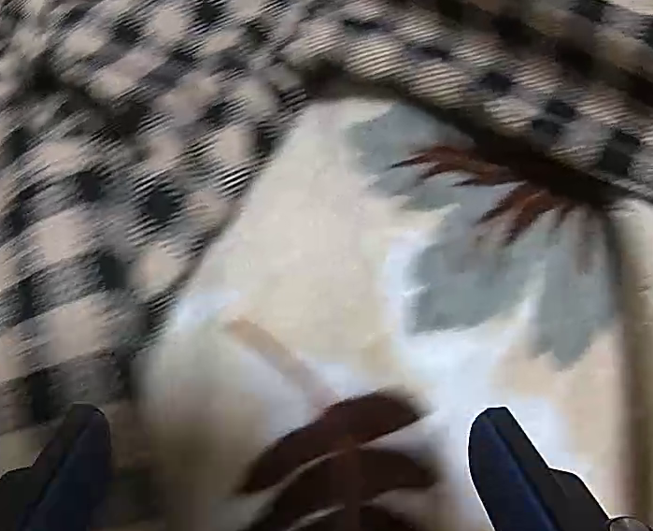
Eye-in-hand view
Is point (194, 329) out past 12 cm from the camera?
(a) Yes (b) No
a

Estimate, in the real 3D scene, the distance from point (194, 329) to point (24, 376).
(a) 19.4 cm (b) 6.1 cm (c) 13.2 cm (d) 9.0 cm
b

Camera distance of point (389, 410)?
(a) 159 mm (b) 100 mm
a

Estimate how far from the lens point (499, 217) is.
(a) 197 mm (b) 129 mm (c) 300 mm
a

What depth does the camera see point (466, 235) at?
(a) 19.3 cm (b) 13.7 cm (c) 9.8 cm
a

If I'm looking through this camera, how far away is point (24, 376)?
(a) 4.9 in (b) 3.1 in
a

